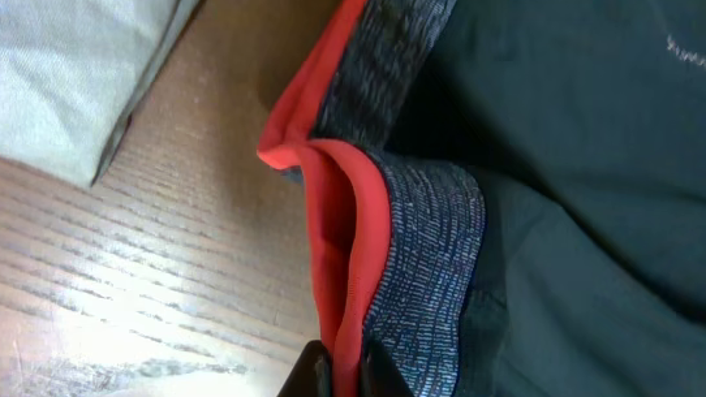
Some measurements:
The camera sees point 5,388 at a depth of 17 centimeters.
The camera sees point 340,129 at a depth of 17 centimeters.
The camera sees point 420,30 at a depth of 19 centimeters.
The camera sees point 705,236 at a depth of 26 centimeters.
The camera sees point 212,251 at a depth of 19 centimeters.
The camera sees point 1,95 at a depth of 13 centimeters.
